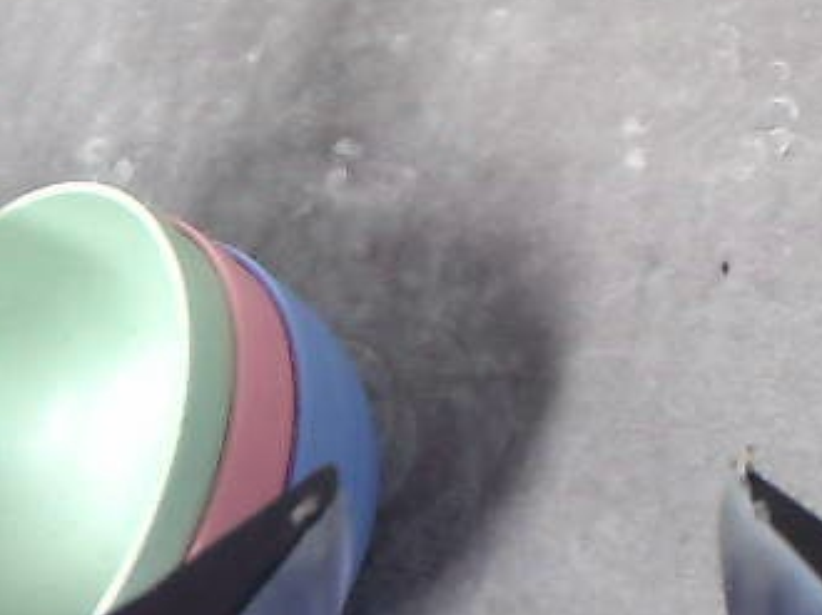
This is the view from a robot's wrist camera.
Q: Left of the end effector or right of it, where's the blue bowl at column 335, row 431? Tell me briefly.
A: It's left for the blue bowl at column 335, row 431.
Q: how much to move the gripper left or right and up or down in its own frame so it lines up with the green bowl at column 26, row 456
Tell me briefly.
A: Shift 15.6 centimeters left and 10.4 centimeters down.
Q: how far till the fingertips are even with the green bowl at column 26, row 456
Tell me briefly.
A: Around 18.8 centimeters forward.
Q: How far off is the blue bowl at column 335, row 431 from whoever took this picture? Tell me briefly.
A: It's about 30.4 centimeters away.
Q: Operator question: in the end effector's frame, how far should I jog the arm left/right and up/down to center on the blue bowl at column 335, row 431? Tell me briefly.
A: You'd move 5.4 centimeters left and 7.6 centimeters down.
